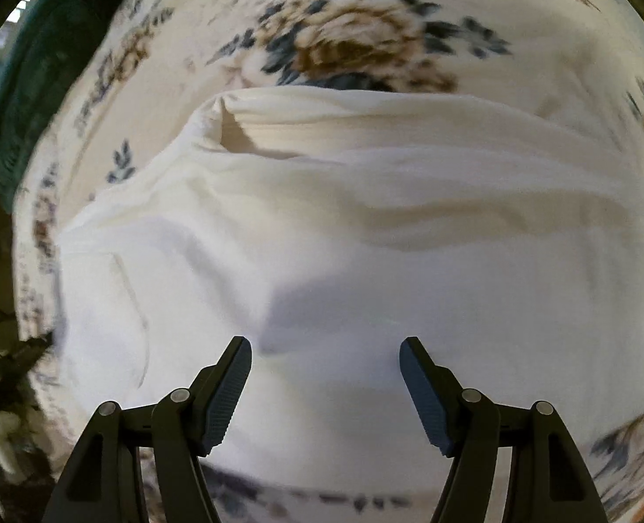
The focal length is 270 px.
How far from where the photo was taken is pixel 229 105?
253 mm

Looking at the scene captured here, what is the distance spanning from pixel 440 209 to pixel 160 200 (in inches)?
11.28

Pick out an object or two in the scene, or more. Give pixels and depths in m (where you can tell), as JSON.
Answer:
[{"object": "floral sheet", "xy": [353, 48], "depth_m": 0.257}, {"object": "dark green cloth", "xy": [32, 105]}]

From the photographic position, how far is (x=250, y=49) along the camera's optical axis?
30.2cm

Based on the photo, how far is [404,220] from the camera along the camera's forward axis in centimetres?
21.7

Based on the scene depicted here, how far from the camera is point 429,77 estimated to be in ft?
0.754

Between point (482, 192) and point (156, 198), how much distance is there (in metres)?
0.333

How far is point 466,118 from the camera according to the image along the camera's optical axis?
0.677 feet

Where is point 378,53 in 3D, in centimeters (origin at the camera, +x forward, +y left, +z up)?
(24.7, -6.6, 24.7)

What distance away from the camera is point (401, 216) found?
0.714 ft

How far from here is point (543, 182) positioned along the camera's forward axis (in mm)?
182

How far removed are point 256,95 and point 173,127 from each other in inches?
7.03

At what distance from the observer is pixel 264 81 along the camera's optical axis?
29.3 centimetres

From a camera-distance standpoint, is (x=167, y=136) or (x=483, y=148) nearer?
(x=483, y=148)

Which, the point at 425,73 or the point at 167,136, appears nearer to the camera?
the point at 425,73

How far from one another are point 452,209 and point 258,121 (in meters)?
0.218

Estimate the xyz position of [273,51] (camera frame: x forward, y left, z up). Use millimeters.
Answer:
(291, 68, 295)
